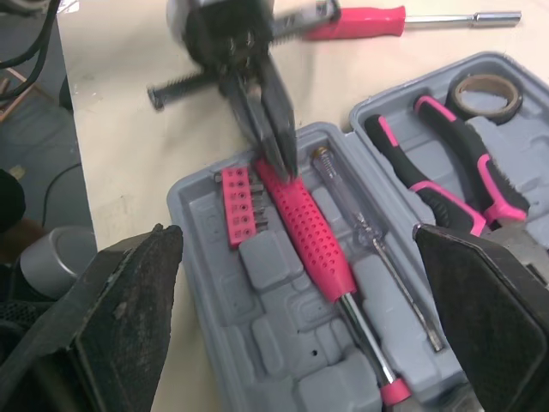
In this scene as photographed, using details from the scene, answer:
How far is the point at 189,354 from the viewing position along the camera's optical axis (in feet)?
0.583

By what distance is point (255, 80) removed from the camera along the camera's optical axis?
0.655ft

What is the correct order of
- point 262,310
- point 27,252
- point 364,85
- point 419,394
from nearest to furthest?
1. point 419,394
2. point 262,310
3. point 364,85
4. point 27,252

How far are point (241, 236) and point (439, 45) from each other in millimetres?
221

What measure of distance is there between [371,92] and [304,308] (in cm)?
16.9

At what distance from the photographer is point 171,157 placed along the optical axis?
250 millimetres

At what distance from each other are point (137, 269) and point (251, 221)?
12.7 cm

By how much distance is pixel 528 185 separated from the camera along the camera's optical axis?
0.188 meters

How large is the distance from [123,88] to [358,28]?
0.210m

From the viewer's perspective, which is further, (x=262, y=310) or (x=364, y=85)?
(x=364, y=85)

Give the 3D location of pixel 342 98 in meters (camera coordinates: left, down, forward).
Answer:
(-0.050, -0.081, 0.255)

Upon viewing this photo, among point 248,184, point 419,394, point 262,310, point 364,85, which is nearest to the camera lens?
point 419,394

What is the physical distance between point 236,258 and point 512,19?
28.1cm

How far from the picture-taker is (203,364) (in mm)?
174

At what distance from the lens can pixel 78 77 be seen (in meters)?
0.319

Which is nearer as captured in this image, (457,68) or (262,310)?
(262,310)

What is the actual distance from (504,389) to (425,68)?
249mm

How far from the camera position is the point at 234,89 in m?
0.195

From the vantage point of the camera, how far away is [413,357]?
15.2cm

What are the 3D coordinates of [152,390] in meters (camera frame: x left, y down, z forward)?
(0.026, 0.039, 0.071)

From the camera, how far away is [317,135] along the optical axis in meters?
0.220

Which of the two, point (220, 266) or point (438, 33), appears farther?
point (438, 33)

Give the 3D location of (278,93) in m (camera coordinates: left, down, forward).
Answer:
(-0.001, -0.064, 0.193)
